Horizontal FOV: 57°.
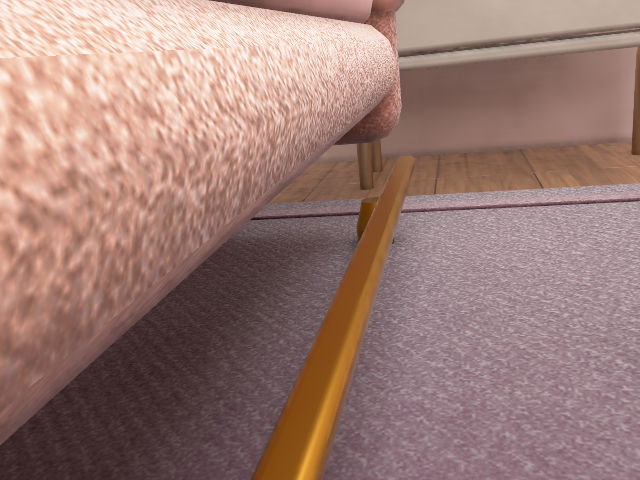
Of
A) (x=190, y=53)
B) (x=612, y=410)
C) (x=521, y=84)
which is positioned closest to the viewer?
(x=190, y=53)

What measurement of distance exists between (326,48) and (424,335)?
0.564 m

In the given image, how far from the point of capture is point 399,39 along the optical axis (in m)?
2.078

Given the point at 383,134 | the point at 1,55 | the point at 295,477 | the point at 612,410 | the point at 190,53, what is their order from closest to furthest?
the point at 1,55, the point at 190,53, the point at 295,477, the point at 612,410, the point at 383,134

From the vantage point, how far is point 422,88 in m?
2.709

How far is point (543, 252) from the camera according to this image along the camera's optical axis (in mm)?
1402

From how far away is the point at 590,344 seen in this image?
3.213ft

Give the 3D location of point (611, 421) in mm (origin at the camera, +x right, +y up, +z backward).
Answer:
(385, -240, -786)

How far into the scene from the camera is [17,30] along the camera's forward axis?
0.228 metres

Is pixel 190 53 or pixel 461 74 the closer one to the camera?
pixel 190 53

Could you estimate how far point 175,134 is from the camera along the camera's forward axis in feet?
1.001

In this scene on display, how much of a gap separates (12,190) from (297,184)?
91.25 inches

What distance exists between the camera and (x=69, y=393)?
3.320 feet

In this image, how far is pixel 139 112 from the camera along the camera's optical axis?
0.914 ft

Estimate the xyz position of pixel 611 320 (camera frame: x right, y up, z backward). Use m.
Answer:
(0.514, -0.142, -1.050)

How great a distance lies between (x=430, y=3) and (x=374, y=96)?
107.3cm

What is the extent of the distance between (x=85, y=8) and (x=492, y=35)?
1946mm

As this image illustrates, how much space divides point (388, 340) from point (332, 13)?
1.878 ft

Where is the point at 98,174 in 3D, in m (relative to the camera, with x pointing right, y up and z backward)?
(-0.088, 0.026, -0.236)

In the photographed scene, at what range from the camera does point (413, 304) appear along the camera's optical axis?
3.949 feet

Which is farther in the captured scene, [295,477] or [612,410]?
[612,410]

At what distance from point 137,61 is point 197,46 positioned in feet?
0.273

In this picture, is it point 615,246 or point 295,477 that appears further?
point 615,246
